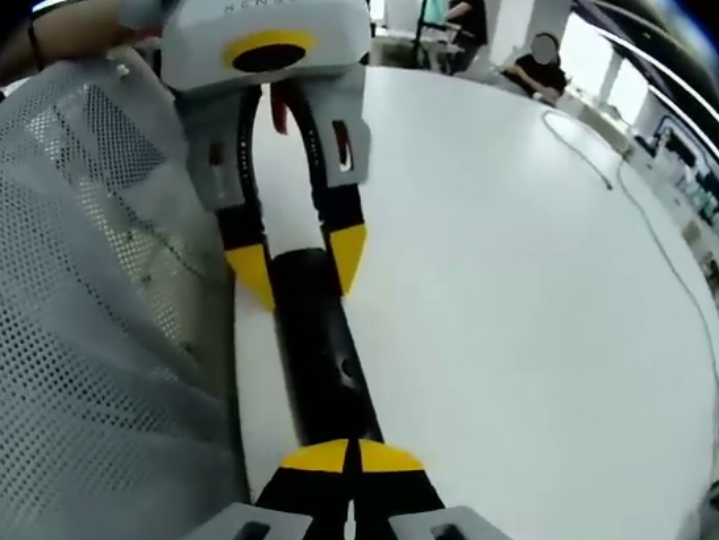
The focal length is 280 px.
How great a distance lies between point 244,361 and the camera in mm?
149

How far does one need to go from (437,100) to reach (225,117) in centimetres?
46.7

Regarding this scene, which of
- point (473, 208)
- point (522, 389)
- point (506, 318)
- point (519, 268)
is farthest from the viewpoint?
point (473, 208)

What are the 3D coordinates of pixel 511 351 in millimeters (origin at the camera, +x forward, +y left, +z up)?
(165, -105, -52)

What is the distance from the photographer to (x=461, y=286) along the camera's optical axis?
0.192 m

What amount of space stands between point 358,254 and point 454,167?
0.200 meters

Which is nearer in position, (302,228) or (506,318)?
(506,318)

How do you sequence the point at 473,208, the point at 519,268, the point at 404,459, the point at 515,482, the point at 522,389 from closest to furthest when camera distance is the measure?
the point at 404,459, the point at 515,482, the point at 522,389, the point at 519,268, the point at 473,208

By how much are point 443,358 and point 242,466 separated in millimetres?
139

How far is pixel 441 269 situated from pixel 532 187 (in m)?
0.213

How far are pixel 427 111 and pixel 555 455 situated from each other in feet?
1.529

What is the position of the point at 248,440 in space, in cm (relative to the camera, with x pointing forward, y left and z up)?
(12.2, 6.0, -9.1)

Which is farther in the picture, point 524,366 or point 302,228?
point 302,228

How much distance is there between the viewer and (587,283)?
0.691 feet

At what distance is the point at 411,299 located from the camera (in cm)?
18.2

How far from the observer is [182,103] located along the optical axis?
9.2 centimetres

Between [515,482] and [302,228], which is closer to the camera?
[515,482]

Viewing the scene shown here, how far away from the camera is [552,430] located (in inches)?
5.18

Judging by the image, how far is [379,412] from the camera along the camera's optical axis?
138 millimetres

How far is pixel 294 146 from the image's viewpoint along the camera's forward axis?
28.9 centimetres

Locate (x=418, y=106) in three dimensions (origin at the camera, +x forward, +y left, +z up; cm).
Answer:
(40.5, -9.9, 27.9)

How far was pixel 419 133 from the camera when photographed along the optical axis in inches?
13.12

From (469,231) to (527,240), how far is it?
0.065m
